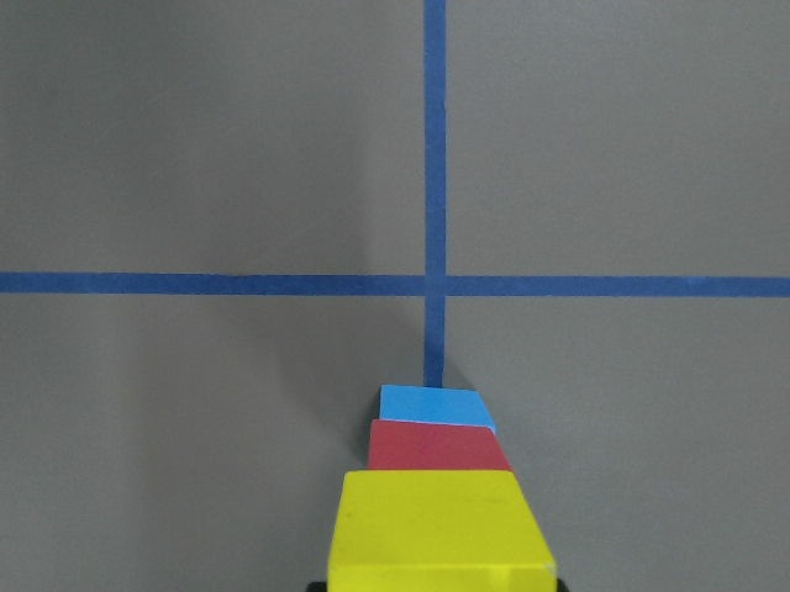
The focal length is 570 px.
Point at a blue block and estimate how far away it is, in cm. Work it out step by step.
Position in the image: (404, 403)
Edges: (381, 400), (488, 411)
Span in pixels = √((488 - 381)² + (411 - 400)²) = 108 px
Real span ≈ 4.8 cm
Depth = focal length · real span / span in pixels = 570 · 4.8 / 108 = 25.3 cm
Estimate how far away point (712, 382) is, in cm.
28.5
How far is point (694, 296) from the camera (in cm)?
27.9
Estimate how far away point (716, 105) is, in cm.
26.6
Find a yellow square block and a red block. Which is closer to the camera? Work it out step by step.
Yellow square block: at (415, 530), depth ≈ 14.4 cm
Red block: at (401, 444), depth ≈ 21.4 cm
Compare the depths: 14.4 < 21.4
Answer: yellow square block
